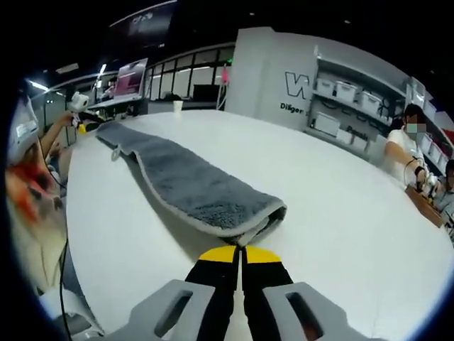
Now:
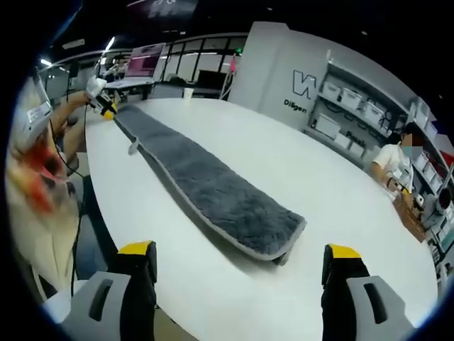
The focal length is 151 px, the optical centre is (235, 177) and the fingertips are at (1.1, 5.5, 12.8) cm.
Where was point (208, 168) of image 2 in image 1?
[179, 160]
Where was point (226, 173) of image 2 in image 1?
[197, 163]
